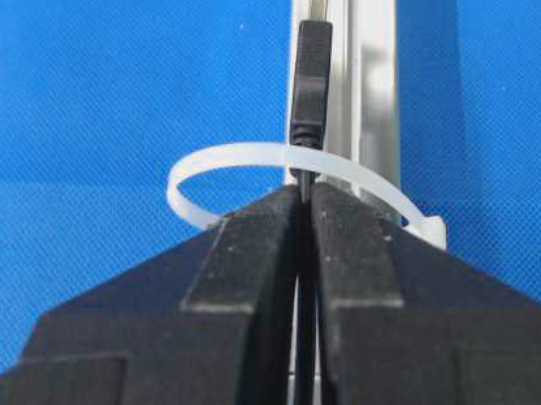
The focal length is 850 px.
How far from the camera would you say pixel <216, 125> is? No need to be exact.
~248 millimeters.
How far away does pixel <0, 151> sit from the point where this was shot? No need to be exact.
~246 millimeters.
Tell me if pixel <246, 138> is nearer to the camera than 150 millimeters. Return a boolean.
False
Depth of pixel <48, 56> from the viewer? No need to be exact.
~259 millimeters.
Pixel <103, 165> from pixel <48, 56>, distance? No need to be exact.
~43 millimeters.
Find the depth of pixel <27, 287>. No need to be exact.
~228 millimeters.
